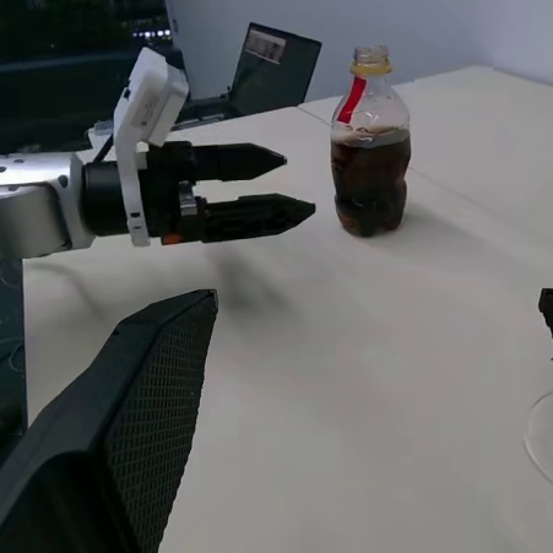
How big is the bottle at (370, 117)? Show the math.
Physical span ≈ 14.9 cm
Opposite edges: (370, 47), (370, 236)
Span in the image = 236 − 47 = 189 px
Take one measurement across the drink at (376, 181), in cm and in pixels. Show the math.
Physical span ≈ 5.6 cm
Opposite edges: (335, 181), (404, 181)
Span in the image = 404 − 335 = 69 px
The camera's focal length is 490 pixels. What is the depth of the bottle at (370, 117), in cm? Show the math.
Depth = focal length × physical span / span in the image = 490 × 14.9 / 189 = 38.6 cm
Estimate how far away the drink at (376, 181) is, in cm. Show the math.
Depth = focal length × physical span / span in the image = 490 × 5.6 / 69 = 39.8 cm
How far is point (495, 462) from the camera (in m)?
0.244
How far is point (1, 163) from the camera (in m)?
0.285
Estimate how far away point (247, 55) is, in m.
1.072
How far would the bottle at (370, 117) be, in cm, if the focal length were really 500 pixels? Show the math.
Depth = focal length × physical span / span in the image = 500 × 14.9 / 189 = 39.4 cm
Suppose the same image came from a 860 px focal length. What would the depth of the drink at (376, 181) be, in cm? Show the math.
Depth = focal length × physical span / span in the image = 860 × 5.6 / 69 = 69.8 cm
